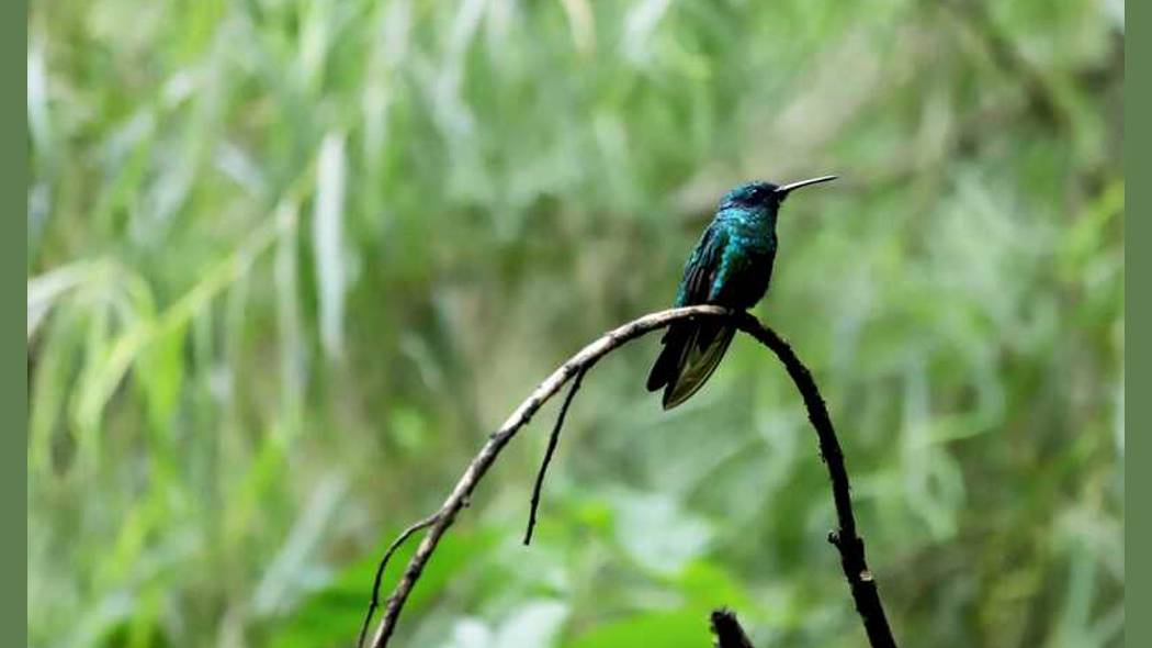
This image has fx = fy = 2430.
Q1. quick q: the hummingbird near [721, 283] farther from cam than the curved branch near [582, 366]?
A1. yes

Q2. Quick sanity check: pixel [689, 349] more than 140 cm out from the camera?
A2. no

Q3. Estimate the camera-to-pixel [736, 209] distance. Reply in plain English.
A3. From where the picture was taken, pixel [736, 209] is about 105 cm away.

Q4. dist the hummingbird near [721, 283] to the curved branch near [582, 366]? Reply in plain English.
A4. The segment joining the hummingbird near [721, 283] and the curved branch near [582, 366] has a length of 20 cm.

